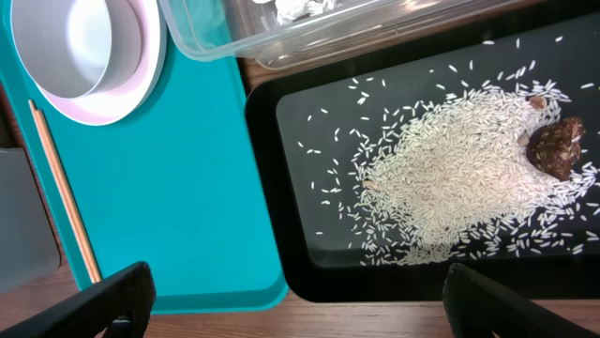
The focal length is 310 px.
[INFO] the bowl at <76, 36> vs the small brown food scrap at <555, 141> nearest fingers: the small brown food scrap
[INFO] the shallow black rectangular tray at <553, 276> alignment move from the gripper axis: 18.3cm to the right; 8.9cm down
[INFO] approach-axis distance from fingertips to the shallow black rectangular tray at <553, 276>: 9.4cm
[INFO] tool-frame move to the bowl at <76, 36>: 23.4cm to the left; 6.6cm up; 27.2cm forward
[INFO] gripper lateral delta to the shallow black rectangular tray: 18.3cm to the right
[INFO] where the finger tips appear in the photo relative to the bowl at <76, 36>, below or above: below
